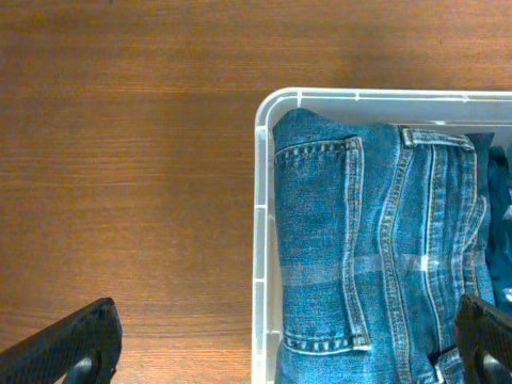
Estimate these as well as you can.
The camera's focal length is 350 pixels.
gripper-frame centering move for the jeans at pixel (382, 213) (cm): right 7.1, down 6.1
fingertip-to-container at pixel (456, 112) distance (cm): 24.4
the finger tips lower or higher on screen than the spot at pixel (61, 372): higher
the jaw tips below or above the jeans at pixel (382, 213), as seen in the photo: below
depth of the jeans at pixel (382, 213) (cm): 26.9
